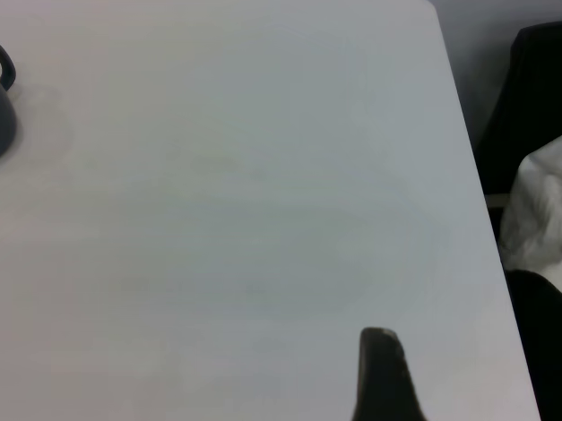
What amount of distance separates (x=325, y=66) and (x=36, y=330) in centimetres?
42.6

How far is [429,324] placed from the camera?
502mm

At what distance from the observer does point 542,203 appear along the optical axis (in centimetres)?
80.8

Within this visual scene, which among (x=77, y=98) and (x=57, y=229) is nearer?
(x=57, y=229)

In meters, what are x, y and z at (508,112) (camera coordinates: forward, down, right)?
(0.843, -0.150, 0.346)

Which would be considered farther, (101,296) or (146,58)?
(146,58)

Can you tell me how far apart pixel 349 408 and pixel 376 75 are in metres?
0.391

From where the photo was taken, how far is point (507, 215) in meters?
0.877

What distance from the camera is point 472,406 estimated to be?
468 mm

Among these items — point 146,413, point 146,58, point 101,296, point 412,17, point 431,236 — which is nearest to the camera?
point 146,413

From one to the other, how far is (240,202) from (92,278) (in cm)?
15.6

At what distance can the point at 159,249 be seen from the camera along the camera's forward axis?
51.1 centimetres

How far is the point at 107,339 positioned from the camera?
46.3 centimetres

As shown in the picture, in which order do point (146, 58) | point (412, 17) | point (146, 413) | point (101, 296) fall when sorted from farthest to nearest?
point (412, 17)
point (146, 58)
point (101, 296)
point (146, 413)

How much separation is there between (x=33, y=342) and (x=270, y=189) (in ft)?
0.845

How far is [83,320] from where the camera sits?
469 mm

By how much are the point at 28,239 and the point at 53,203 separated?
42 millimetres

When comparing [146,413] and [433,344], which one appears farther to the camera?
[433,344]

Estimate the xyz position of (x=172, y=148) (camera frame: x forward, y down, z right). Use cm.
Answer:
(57.3, -6.5, -11.4)

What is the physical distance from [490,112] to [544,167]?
0.482 ft

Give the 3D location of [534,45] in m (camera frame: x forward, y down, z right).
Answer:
(0.766, -0.229, 0.350)

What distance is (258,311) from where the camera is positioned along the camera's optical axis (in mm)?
491

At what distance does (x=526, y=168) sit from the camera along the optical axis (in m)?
0.852
